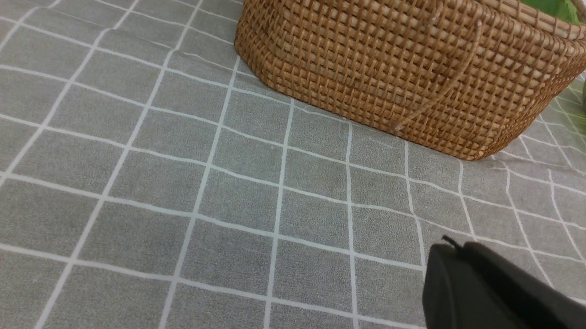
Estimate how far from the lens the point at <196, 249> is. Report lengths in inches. 8.9
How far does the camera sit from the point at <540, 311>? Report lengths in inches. 3.3
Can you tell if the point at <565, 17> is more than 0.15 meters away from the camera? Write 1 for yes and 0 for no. 1
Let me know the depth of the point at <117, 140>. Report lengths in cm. 26.0
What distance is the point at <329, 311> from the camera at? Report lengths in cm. 22.6
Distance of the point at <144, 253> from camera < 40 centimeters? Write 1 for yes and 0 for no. 1
